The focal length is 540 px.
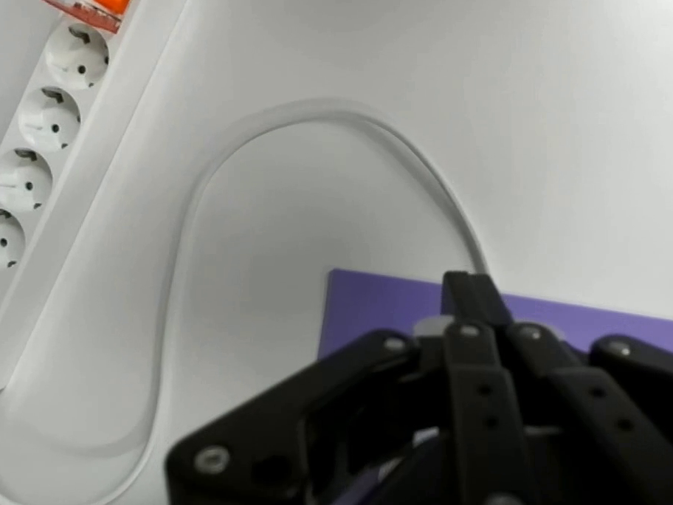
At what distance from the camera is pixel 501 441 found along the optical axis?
0.270 feet

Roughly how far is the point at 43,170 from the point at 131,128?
0.06 meters

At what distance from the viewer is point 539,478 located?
8.0cm

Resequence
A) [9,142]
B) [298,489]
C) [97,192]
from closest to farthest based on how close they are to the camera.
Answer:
[298,489] → [9,142] → [97,192]

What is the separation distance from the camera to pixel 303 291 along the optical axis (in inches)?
14.55

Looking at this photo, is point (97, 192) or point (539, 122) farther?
point (97, 192)

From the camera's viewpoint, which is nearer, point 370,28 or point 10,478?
point 370,28

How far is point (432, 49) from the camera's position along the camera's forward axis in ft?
1.14

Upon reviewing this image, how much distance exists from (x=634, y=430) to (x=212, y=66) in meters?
0.35

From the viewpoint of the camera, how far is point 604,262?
0.34 metres

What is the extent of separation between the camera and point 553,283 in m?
0.34

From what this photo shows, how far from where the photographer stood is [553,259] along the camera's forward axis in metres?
0.34

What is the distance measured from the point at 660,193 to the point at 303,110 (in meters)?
0.24

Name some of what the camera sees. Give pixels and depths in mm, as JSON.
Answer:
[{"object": "strip", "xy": [78, 181], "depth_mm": 362}]

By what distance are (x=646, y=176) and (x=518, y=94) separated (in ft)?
0.32

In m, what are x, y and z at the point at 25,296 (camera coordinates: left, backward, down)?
(0.205, -0.373, 0.029)

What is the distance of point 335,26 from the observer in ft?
1.17

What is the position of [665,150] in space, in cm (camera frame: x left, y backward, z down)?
(-20.8, -32.9, -6.4)
